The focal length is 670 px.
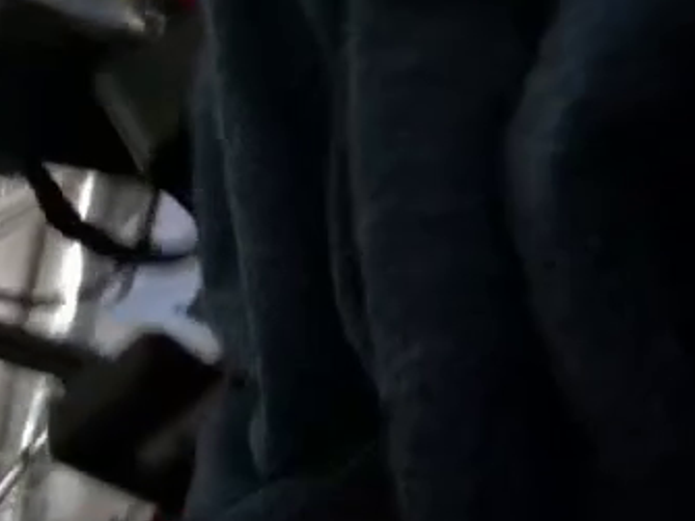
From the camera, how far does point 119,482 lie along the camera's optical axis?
18.9 centimetres

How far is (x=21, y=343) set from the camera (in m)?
0.637

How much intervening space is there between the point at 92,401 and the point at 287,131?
0.119 meters

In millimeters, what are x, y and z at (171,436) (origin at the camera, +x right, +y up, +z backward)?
(-47, -48, -193)

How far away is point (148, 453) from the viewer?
0.191m

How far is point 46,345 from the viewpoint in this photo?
2.101ft

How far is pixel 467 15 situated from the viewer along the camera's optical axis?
0.076 meters

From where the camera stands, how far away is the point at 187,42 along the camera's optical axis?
0.170 meters

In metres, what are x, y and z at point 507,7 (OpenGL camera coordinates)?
(0.018, 0.029, -0.075)

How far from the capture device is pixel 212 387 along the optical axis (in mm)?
200

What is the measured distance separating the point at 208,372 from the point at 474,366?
14.4 cm

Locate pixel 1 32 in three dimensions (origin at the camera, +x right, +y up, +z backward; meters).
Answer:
(-0.095, 0.064, -0.207)

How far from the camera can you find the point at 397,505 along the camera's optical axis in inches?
2.45

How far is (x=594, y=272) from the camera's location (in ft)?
0.214
